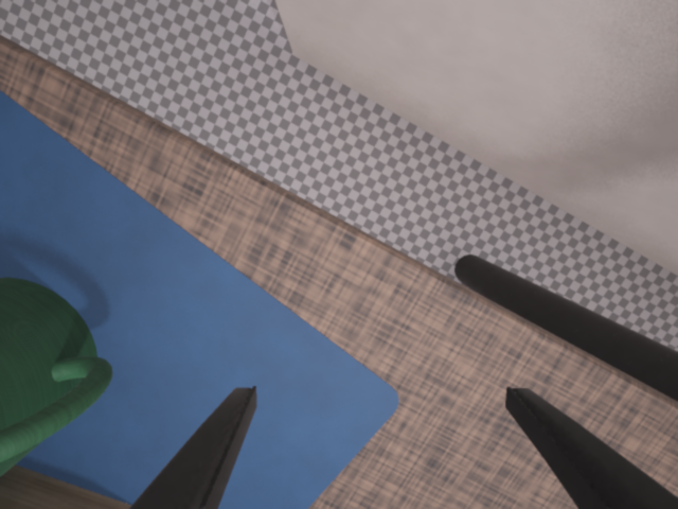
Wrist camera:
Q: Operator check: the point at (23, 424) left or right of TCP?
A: Left.
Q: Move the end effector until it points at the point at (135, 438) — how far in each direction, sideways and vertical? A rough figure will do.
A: Left by 5 inches, down by 4 inches.
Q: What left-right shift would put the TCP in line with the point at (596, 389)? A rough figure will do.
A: Right by 5 inches.
